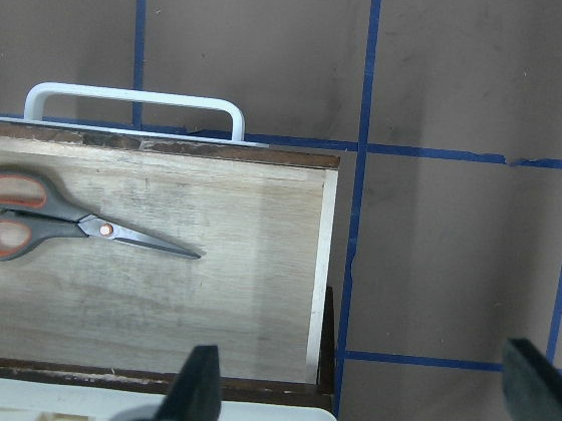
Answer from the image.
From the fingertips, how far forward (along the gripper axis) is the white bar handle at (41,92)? 205 millimeters.
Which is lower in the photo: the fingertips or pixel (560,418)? Pixel (560,418).
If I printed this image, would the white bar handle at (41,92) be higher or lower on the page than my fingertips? Higher.
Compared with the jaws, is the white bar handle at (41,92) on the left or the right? Left.
